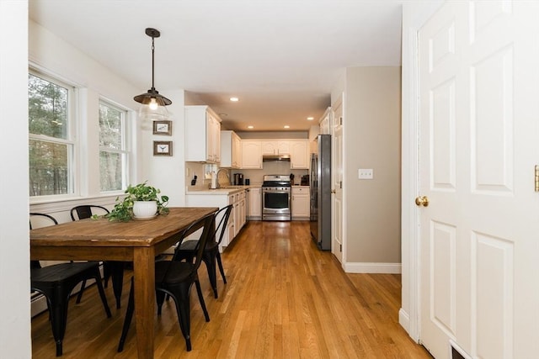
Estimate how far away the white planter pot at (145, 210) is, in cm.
202.3
